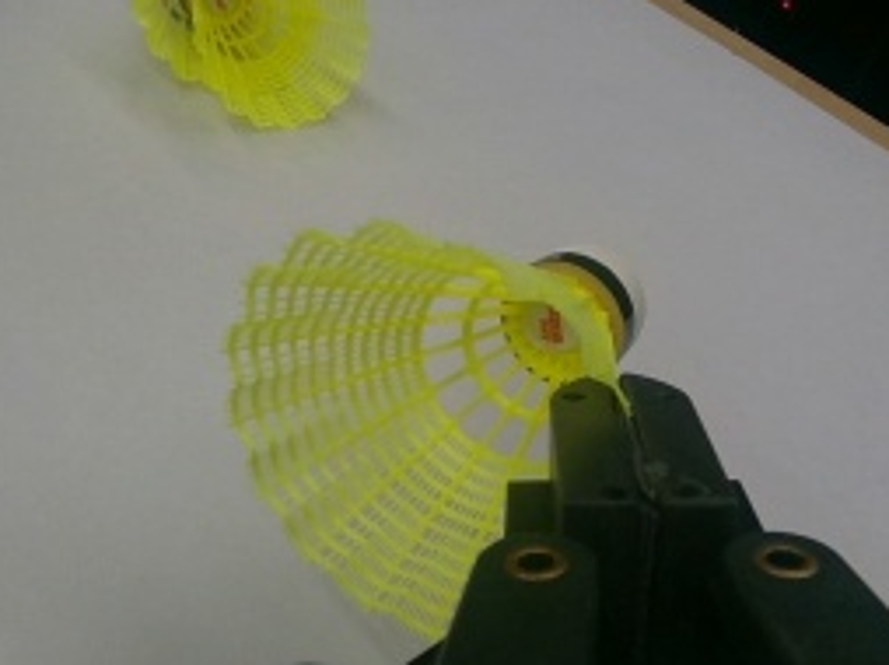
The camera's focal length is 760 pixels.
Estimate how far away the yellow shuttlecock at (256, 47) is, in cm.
26.8
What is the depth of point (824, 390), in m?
0.26
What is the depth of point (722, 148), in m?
0.38
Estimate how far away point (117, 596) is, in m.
0.15
